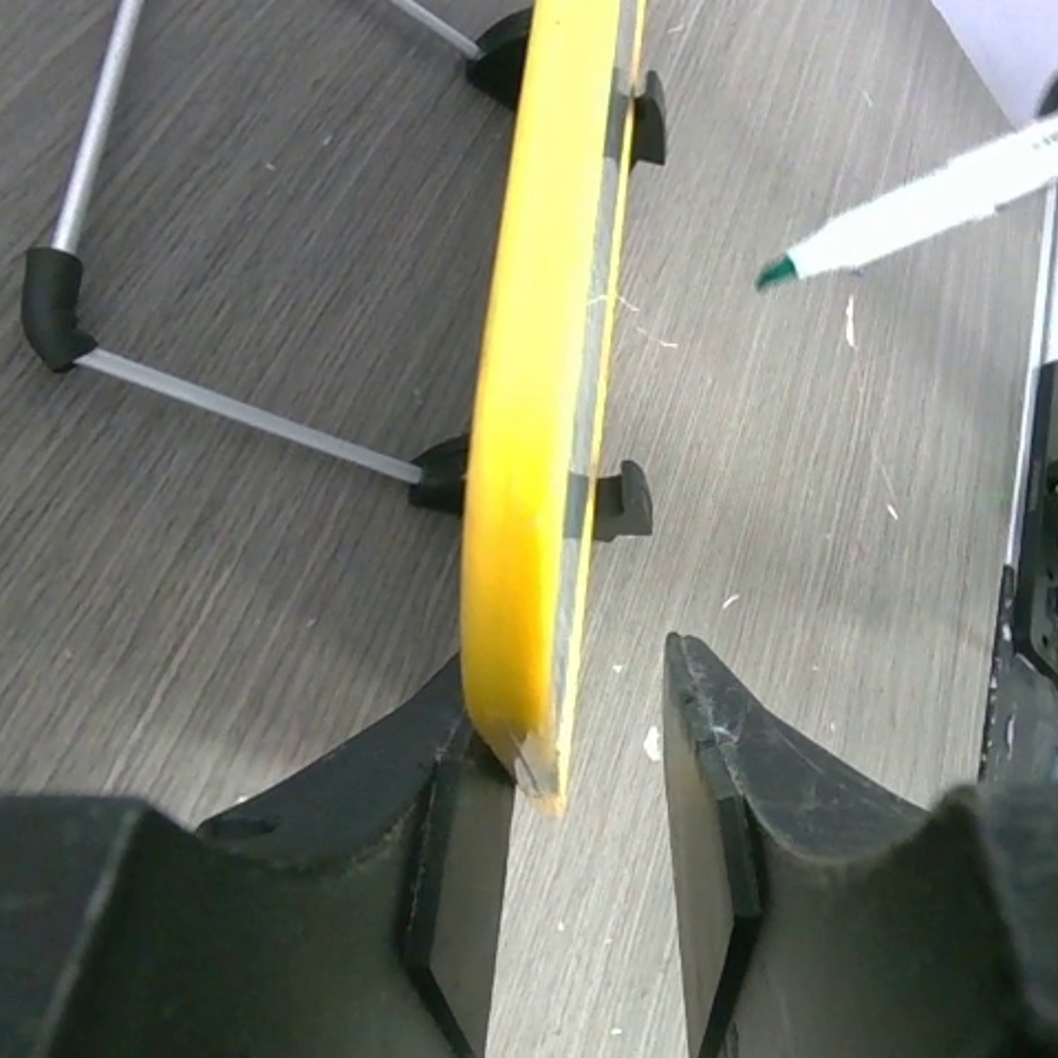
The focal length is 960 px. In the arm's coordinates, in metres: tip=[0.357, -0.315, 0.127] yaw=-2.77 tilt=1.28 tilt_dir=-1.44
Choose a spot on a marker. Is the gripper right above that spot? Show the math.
Marker: pixel (1048, 153)
Spot straight below the gripper: (304, 720)
Error right in the picture ~ 0.036 m
Error up in the picture ~ 0.071 m
Picture right, in the arm's axes = (cos(yaw), sin(yaw)) = (cos(-2.77), sin(-2.77)) = (-0.932, -0.363)
Picture up, in the arm's axes = (-sin(yaw), cos(yaw)) = (0.363, -0.932)
Move = error right * picture right + error up * picture up = 0.036 * (-0.932, -0.363) + 0.071 * (0.363, -0.932) = (-0.008, -0.079) m
Target = tip + move = (0.357, -0.315) + (-0.008, -0.079) = (0.349, -0.394) m
Length of the move = sqrt((-0.008)**2 + (-0.079)**2) = 0.079 m
Lined up (within 0.02 m)? 0.079 >= 0.02, so no
